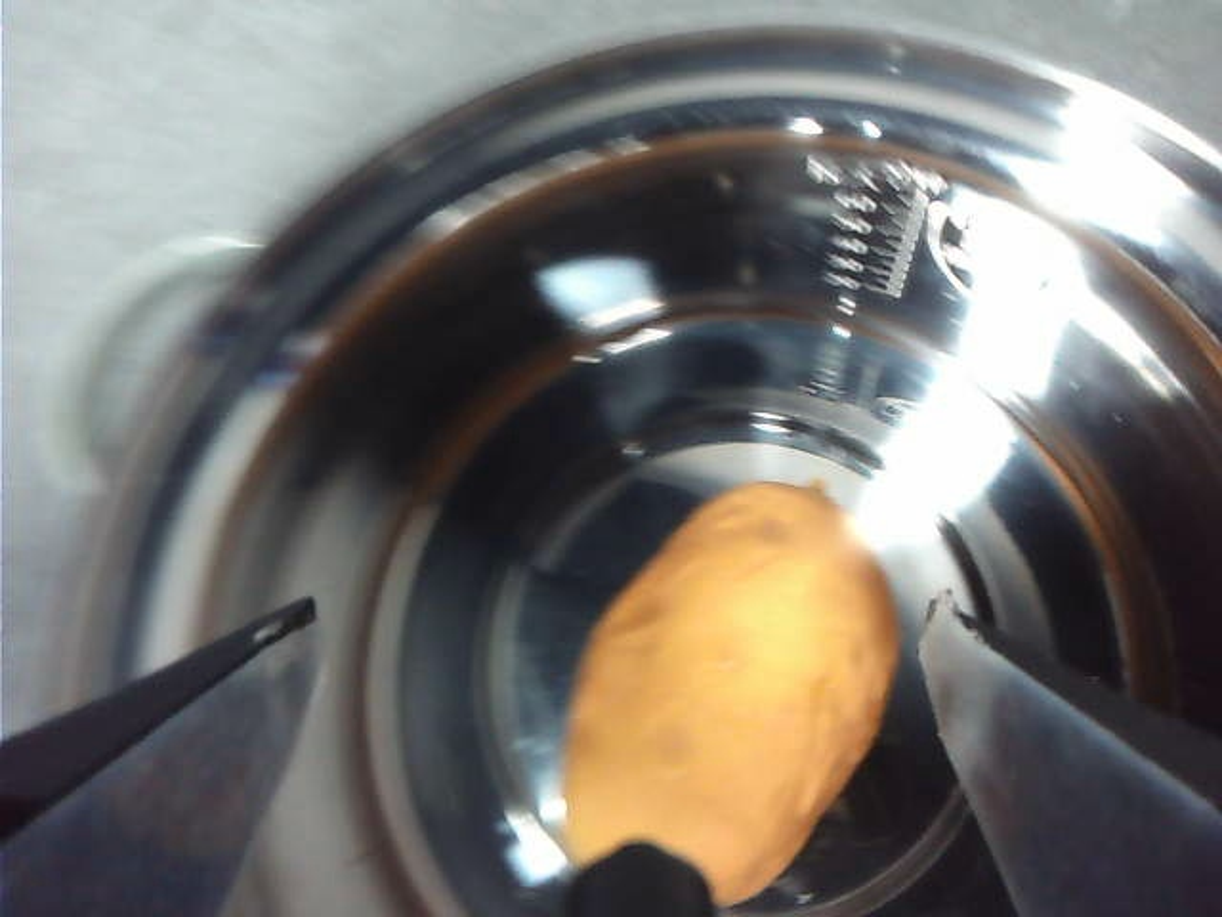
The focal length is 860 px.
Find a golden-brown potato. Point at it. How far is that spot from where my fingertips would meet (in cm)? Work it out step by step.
Where the fingertips would meet: at (625, 621), depth ~ 13.4 cm
Golden-brown potato: at (736, 677), depth ~ 16.1 cm
Forward = object depth - fingertip depth = 16.1 - 13.4 = 2.7 cm
Right of the fingertips ~ 2.1 cm
Down from the fingertips ~ 1.6 cm
Straight-line distance = sqrt(forward**2 + right**2 + down**2) = sqrt(2.7**2 + 2.1**2 + 1.6**2) = 3.8 cm
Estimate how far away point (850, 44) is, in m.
0.172
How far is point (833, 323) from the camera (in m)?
0.230
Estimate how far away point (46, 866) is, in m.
0.075
